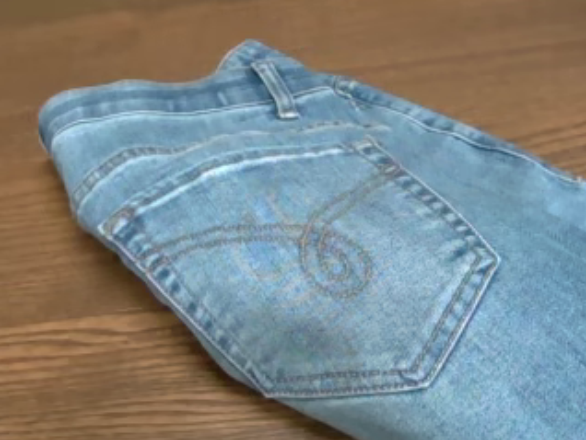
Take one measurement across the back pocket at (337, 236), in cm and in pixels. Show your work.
Physical size ≈ 12.0 cm
Opposite edges: (214, 351), (407, 172)
Size in pixels = √((407 - 214)² + (351 - 172)²) = 263 px
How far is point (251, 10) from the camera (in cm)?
52.8
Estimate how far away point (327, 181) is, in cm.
27.3
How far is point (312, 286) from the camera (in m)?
0.230
